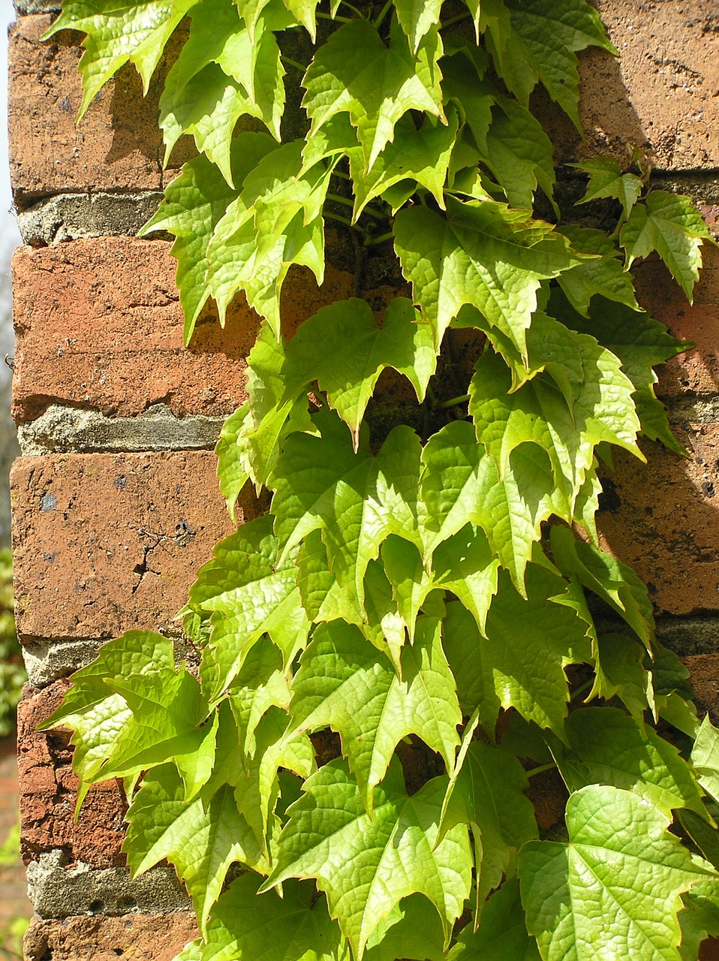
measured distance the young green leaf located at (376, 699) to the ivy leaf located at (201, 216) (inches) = 6.9
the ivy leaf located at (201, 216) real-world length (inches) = 3.0
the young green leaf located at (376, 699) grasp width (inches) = 2.5
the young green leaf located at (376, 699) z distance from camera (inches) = 13.8
